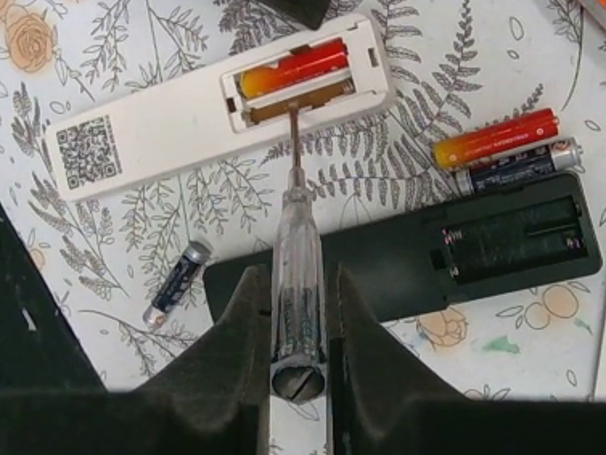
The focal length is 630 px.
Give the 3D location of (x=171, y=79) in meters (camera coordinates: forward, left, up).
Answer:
(0.248, 0.052, 0.059)

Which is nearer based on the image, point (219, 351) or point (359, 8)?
point (219, 351)

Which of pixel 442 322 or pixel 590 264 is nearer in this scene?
pixel 590 264

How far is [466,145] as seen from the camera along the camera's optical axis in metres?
0.22

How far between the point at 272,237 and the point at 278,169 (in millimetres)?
28

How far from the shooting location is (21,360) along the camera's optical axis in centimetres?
32.2

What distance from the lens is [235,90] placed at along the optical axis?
0.24 meters

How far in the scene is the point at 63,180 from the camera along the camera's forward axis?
0.27 metres

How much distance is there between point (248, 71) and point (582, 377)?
165mm

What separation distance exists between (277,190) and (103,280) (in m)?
0.10

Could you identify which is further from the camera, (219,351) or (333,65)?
(333,65)

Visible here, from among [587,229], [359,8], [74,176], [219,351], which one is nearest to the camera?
[219,351]

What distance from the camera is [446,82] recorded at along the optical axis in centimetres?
23.2

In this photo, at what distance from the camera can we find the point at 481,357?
9.44 inches

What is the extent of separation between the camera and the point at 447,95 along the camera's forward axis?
0.763 feet

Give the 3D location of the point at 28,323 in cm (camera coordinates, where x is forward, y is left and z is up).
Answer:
(31.8, 13.7, -4.8)

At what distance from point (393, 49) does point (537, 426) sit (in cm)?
21.9

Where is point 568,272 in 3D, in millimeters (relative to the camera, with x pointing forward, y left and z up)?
(216, -91, -15)

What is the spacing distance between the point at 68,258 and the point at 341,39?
168 millimetres

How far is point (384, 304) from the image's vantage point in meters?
0.24

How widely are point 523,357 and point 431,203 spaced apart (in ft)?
0.22

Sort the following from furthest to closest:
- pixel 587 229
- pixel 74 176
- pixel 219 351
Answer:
pixel 74 176 > pixel 587 229 > pixel 219 351

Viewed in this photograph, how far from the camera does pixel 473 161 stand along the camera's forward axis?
229 millimetres
